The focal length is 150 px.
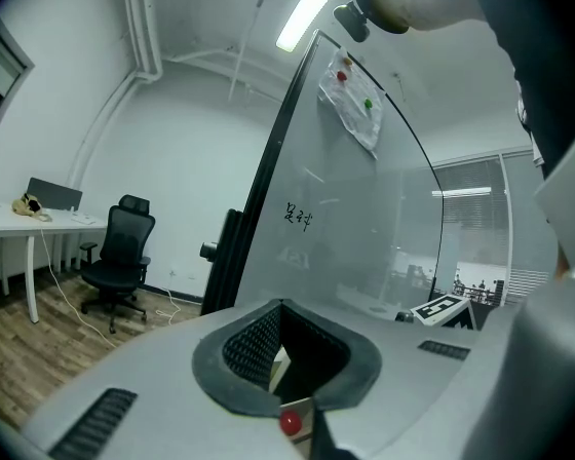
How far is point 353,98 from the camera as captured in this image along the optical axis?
0.946ft

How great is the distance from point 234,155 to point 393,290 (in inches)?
88.22

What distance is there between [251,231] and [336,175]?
18.0 centimetres

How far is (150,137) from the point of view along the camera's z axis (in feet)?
4.570

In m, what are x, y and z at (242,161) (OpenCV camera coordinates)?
(-0.627, -0.964, 2.020)

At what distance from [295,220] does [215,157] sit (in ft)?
6.949

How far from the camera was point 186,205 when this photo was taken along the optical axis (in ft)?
5.636

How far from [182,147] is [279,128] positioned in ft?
7.104

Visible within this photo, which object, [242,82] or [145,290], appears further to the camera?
[242,82]

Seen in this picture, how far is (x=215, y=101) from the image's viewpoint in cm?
174.5

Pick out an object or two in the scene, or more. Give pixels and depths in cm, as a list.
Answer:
- short handwritten scribble (299, 217): 22.7 cm
- whiteboard (367, 238): 31.6 cm

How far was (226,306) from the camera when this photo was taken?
176mm

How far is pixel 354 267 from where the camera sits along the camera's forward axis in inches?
11.79

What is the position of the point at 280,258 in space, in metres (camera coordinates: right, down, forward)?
(-0.009, 0.040, 0.216)

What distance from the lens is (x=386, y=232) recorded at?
1.182ft

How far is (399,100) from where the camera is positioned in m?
1.605

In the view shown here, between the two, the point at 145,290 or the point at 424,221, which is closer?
the point at 424,221
